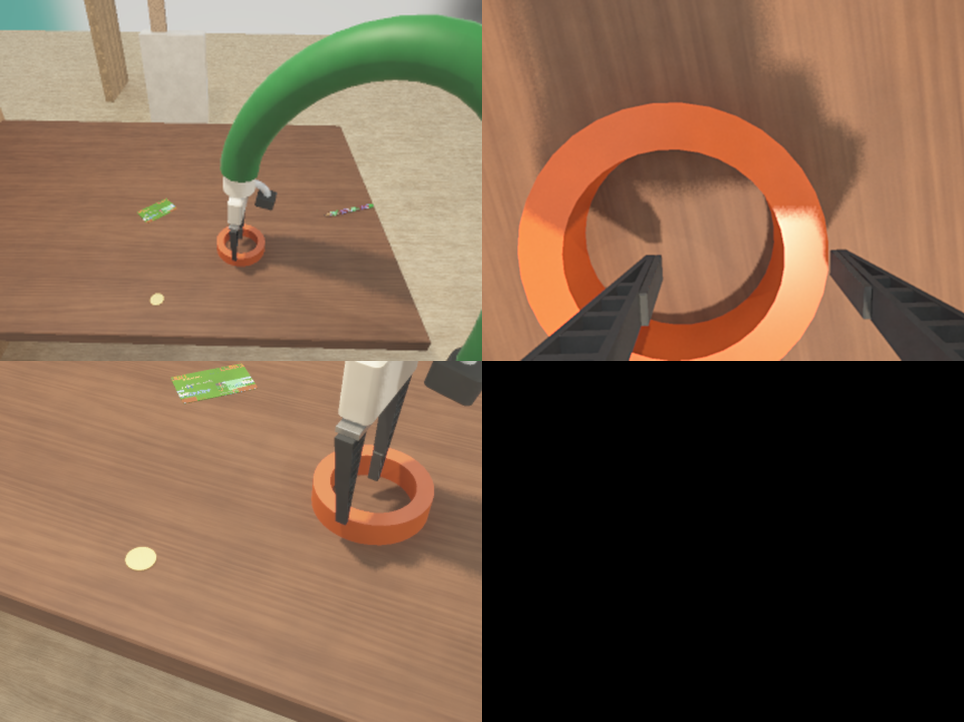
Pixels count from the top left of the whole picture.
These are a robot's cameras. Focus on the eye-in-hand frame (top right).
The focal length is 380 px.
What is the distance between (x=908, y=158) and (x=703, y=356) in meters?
0.108

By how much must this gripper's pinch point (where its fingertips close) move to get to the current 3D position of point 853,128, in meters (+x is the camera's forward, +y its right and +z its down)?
(0.016, 0.042, -0.049)

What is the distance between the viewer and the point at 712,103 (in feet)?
0.472

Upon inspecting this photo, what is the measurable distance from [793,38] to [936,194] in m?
0.083

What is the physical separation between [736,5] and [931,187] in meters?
0.103

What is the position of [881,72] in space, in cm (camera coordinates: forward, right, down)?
(14.3, 6.0, -4.0)

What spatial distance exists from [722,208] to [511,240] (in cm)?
8.6

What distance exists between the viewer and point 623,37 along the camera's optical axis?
0.139 metres

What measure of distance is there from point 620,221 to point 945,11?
146 millimetres

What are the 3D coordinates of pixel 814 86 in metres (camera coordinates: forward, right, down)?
(0.144, 0.035, -0.035)

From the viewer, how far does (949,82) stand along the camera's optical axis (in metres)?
0.145

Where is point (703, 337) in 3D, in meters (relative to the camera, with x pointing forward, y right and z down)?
(0.148, -0.008, 0.061)

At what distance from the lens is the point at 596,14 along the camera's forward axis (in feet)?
0.451

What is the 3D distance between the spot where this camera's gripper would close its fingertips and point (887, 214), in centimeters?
6.4

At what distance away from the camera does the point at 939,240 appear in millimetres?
155

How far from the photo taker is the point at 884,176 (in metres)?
0.150

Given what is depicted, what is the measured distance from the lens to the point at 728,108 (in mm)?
144

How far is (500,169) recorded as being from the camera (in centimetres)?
14.6

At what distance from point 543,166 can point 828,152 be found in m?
0.112

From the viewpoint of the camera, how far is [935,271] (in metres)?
0.158
